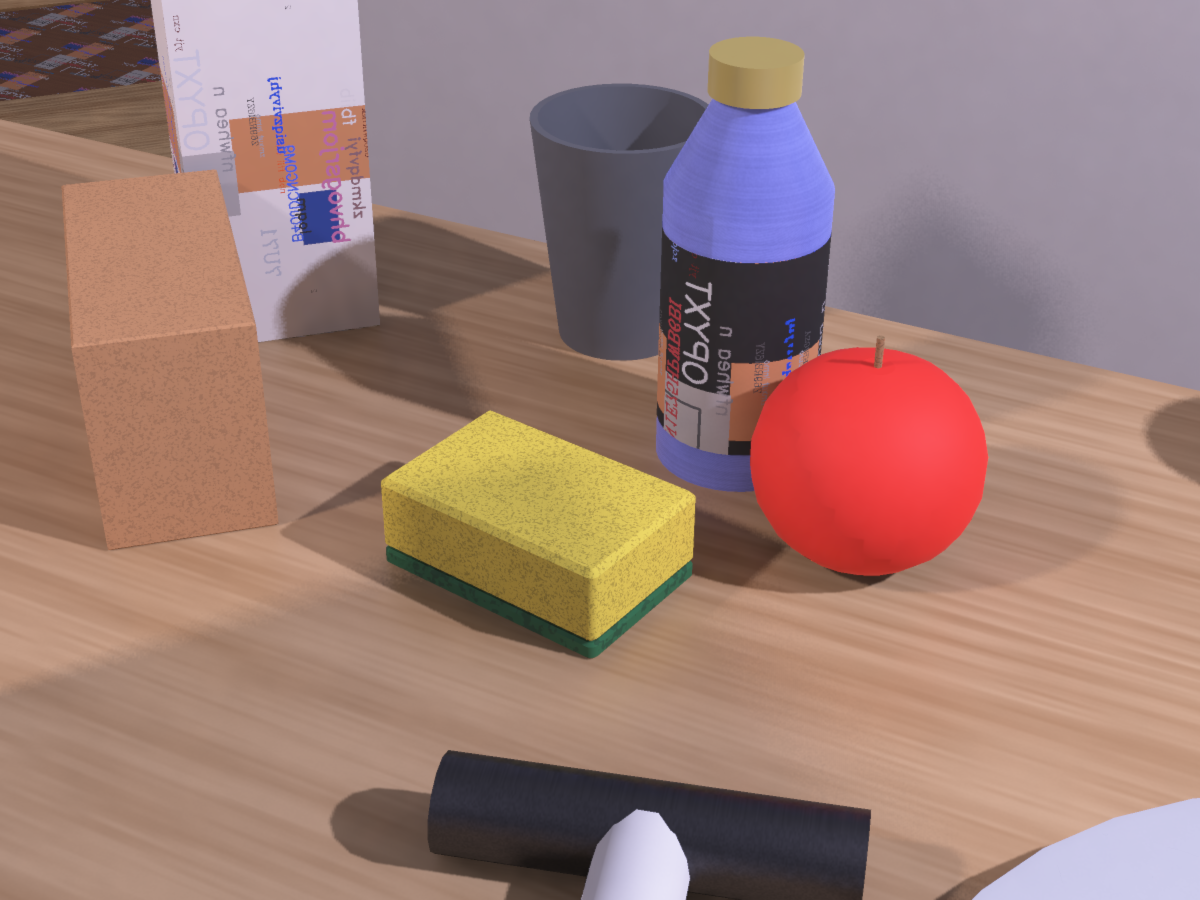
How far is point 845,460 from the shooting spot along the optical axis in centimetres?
51.2

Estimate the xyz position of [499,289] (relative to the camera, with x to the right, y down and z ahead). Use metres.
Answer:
(-0.042, -0.068, 0.722)

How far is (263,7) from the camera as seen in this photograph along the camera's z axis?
0.612 meters

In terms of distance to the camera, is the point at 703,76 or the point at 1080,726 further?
the point at 703,76

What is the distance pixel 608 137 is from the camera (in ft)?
2.227

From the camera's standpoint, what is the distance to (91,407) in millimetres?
532

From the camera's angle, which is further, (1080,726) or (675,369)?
(675,369)

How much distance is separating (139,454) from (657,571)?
17.0 centimetres

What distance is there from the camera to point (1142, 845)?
1.416 ft

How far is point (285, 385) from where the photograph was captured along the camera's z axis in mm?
653

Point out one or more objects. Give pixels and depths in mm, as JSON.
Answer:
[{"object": "sponge", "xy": [540, 531], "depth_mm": 516}, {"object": "bottle", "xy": [739, 262], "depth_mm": 547}]

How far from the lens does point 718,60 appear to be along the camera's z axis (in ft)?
1.744

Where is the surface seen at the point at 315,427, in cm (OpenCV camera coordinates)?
(-10.5, -0.8, 62.8)

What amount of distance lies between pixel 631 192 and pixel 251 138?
0.143m

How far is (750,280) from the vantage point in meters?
0.550

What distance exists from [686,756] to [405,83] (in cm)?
73.6

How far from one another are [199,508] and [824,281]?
22.0 cm

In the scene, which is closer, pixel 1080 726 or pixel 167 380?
pixel 1080 726
